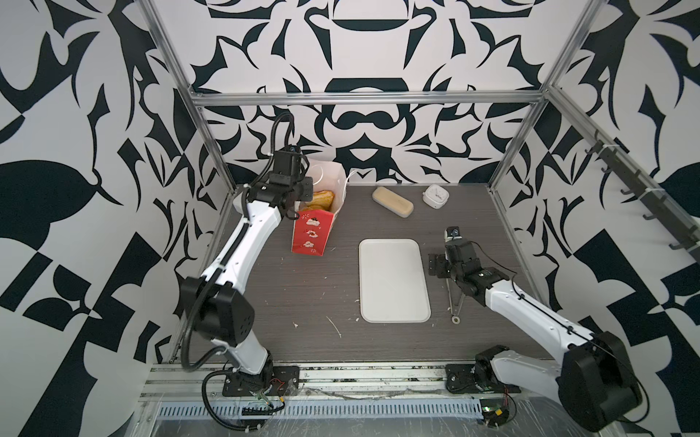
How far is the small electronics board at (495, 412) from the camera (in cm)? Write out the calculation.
Opposite edges: (481, 412), (509, 412)
Real size: about 6.9 cm
Size in the image = 509 - 481 = 28 px
Focal length: about 280 px
Distance from the camera = focal length * real size / size in the image = 280 * 6.9 / 28 = 69.0 cm
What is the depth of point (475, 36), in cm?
82.3
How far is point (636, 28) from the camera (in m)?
0.66
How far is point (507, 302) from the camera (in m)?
0.55
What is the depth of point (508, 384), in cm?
61.2
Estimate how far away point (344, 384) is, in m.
0.74
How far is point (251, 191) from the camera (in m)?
0.57
